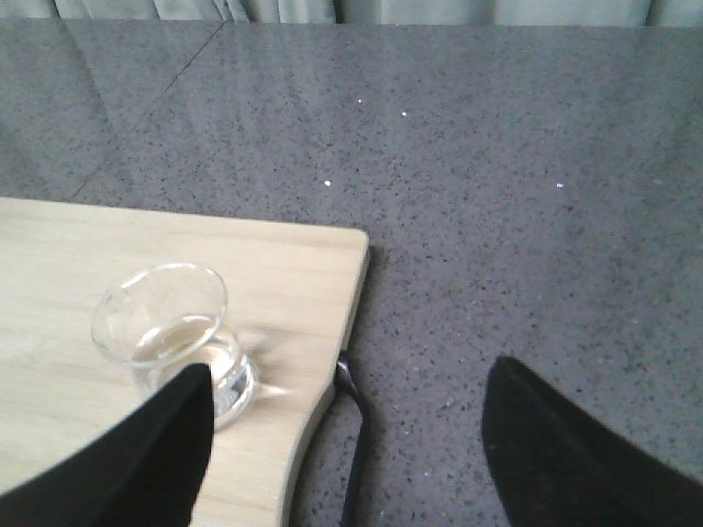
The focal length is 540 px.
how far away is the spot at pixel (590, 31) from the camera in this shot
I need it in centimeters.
50.4 cm

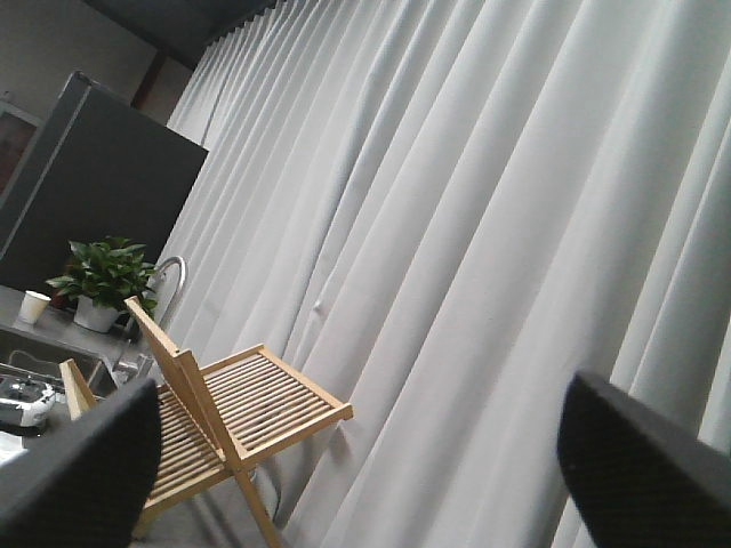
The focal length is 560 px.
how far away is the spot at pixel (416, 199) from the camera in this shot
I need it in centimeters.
111.5 cm

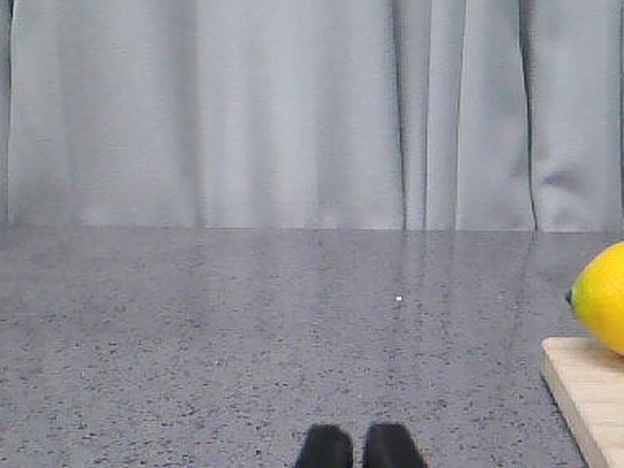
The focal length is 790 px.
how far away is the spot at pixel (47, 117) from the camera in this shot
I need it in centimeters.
73.6 cm

